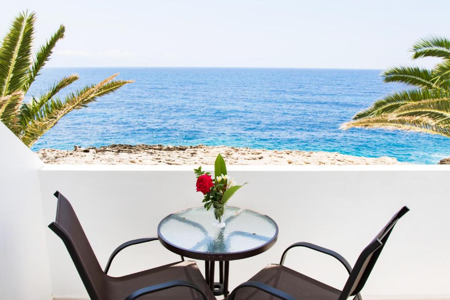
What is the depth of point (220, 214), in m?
1.986
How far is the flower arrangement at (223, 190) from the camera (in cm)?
193.3
